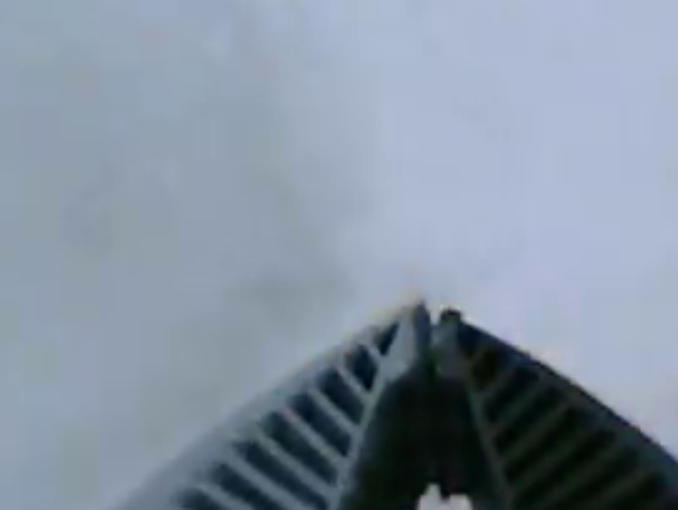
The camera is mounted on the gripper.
is the camera less than 8 cm away from point [454, 38]
Return a boolean.
false

Based on this photo, what's the distance between point [436, 201] and point [326, 183] (centimeters)? Leave out the unit.
1.5

How much distance separates the camera from point [326, 183] (centimeters)? Leave out the unit.
15.3

Depth to point [3, 36], please. Report lengths in centimeters. Leave out the unit.
15.6

Estimate the distance that separates point [454, 38] and point [3, 36]. Report lengths in centimeters. Leave out the unit.
5.9

How far does the camera sit from point [131, 333] (centimeters)? Leave out the unit.
15.8

Please tell me the depth of point [111, 86] as seen from the camera. Report lengths in centimeters. Leave out the unit.
15.5

